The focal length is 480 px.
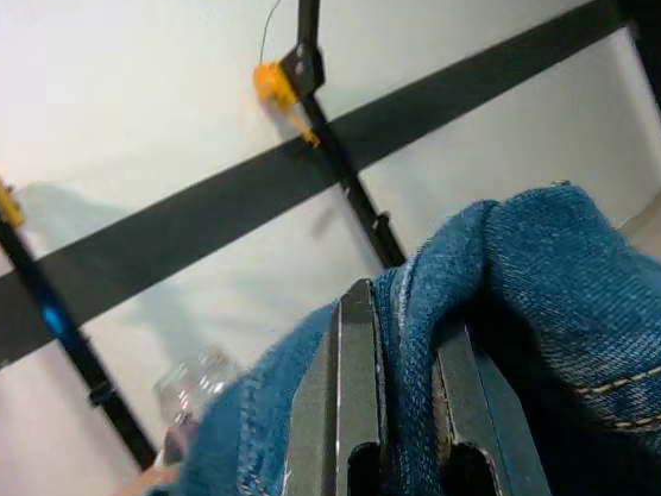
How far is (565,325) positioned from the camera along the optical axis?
0.080 meters

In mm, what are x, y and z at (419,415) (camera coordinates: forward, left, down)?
(72, -13, 25)

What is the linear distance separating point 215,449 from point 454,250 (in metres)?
0.077

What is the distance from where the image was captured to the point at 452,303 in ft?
0.270

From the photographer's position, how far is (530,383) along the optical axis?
0.086 m

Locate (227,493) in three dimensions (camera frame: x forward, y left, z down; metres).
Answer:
(0.109, 0.023, 0.054)

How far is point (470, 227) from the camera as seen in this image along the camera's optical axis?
3.62 inches

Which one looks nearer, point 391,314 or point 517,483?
point 517,483

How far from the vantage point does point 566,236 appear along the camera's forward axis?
0.086 meters

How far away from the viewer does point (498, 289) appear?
0.086 metres

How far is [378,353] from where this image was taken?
0.080 meters

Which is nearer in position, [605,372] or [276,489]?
[605,372]

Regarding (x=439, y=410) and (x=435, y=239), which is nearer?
(x=439, y=410)

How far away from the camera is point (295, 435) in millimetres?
71

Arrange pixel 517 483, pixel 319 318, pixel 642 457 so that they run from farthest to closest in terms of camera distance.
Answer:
1. pixel 319 318
2. pixel 642 457
3. pixel 517 483

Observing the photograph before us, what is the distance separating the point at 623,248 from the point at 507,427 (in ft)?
0.150

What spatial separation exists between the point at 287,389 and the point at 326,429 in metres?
0.044

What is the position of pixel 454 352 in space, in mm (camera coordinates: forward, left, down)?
(78, -20, 17)

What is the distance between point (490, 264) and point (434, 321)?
0.67 inches

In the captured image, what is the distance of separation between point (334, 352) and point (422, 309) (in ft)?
0.054

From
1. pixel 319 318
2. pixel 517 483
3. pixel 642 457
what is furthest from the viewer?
pixel 319 318

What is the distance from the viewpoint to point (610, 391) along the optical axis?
3.09 inches
